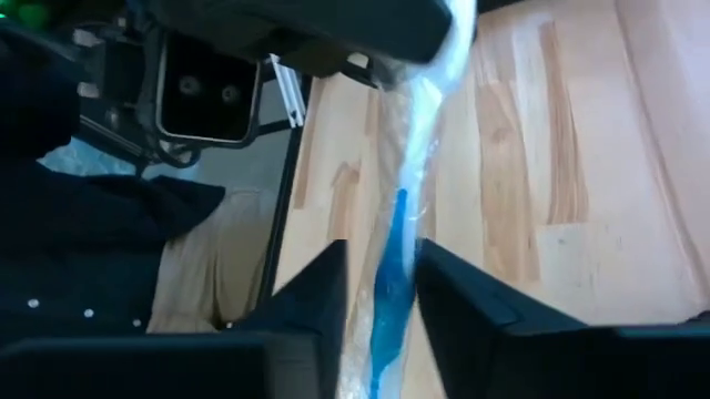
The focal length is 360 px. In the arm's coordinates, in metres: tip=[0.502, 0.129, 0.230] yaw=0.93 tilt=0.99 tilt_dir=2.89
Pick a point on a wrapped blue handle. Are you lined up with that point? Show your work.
Wrapped blue handle: at (391, 289)
Going straight down, the gripper lands at: (512, 347)
Gap right in the image: about 0.005 m, ignoring height (the point only appears left of the landing spot because of the viewpoint)
Gap up in the image: about -0.012 m, ignoring height (the point only appears above the landing spot because of the viewpoint)
Image right, in the arm's axes = (cos(yaw), sin(yaw)) = (cos(0.93), sin(0.93)) = (0.598, 0.802)
Image up, in the arm's axes = (-sin(yaw), cos(yaw)) = (-0.802, 0.598)
Move = gap right * image right + gap up * image up = 0.005 * (0.598, 0.802) + (-0.012) * (-0.802, 0.598) = (0.013, -0.003) m
New position = tip + move = (0.502, 0.129) + (0.013, -0.003) = (0.515, 0.126) m
Length of the move = sqrt(0.013^2 + (-0.003)^2) = 0.013 m
Lined up (within 0.02 m)? 0.013 < 0.02, so yes
